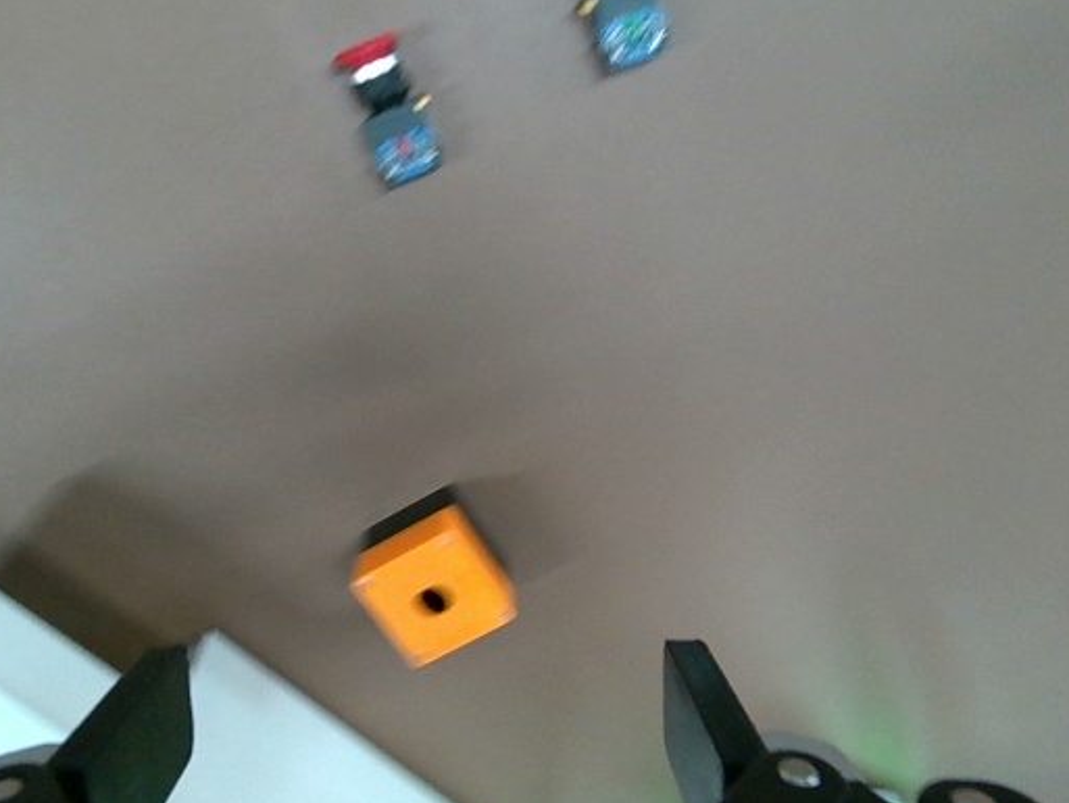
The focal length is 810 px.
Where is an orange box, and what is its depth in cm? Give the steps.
Location: (430, 580)
Edge pixels: (393, 515), (463, 645)
Apparent size = sqrt((463 - 393)**2 + (645 - 515)**2) = 148 px
Real size ~ 9.9 cm
Distance from the camera = focal length * real size / apparent size = 810 * 9.9 / 148 = 54.2 cm
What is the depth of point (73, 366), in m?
0.519
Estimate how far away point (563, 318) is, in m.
0.518
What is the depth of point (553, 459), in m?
0.551
